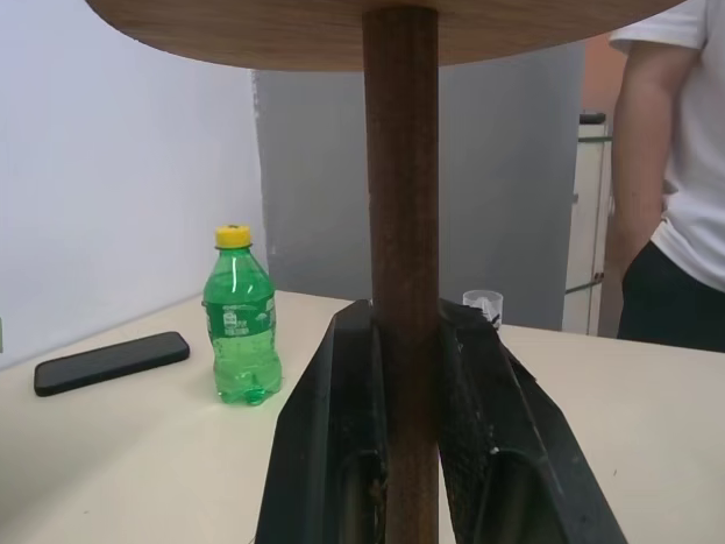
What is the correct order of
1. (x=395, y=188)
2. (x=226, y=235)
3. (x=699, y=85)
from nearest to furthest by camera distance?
1. (x=395, y=188)
2. (x=226, y=235)
3. (x=699, y=85)

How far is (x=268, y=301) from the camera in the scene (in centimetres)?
42.5

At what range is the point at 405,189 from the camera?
0.258ft

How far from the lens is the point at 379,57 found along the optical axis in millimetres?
80

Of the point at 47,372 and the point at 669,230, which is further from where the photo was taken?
the point at 669,230

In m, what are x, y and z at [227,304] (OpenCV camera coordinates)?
(-0.122, 0.029, 0.414)

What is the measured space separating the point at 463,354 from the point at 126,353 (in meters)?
0.524

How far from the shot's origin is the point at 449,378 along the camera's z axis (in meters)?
0.075

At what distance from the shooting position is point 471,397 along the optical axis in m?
0.065

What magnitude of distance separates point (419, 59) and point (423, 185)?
22mm

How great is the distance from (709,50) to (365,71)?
708mm

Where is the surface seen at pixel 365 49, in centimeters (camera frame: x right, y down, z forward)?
(0.1, -4.0, 8.3)

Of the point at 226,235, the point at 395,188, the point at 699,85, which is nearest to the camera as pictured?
the point at 395,188

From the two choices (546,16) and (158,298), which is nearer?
(546,16)

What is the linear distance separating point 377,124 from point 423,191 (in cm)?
1.4

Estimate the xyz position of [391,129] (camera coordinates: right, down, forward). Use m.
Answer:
(0.005, -0.024, 0.079)

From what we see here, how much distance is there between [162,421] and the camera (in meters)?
0.398

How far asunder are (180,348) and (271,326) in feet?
0.489

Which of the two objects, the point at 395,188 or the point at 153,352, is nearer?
the point at 395,188

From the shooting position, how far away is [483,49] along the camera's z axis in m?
0.104

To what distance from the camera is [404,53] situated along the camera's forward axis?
0.257 feet

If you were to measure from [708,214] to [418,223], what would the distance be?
69.4cm

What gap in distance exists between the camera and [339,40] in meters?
0.095
